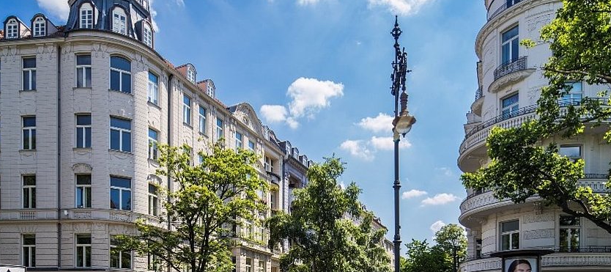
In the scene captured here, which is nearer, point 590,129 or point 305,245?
point 590,129

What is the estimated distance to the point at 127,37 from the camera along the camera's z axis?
34.5 meters

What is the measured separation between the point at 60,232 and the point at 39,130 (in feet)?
17.8

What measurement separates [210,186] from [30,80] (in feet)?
40.4

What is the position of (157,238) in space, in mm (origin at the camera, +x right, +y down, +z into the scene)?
(-7817, 5428, 34423)

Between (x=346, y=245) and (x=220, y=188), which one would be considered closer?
(x=220, y=188)

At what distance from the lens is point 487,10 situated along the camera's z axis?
36.5 metres

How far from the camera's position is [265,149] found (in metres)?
55.4

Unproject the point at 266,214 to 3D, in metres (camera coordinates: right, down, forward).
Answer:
(-3.17, 6.31, 52.69)

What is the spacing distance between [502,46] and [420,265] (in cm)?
3783

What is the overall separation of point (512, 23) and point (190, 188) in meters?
17.3

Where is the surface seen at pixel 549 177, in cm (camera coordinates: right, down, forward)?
(680, 116, 1849)

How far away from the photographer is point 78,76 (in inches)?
1339

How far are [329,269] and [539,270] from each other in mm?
17675

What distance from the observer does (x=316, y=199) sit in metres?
36.8

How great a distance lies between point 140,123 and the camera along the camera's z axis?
35.2m

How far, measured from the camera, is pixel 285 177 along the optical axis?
197 ft

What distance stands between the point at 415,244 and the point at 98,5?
46.3 metres

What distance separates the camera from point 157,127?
36.8 meters

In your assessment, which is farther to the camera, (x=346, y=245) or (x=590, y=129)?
(x=346, y=245)

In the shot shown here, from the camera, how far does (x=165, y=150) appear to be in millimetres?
31702
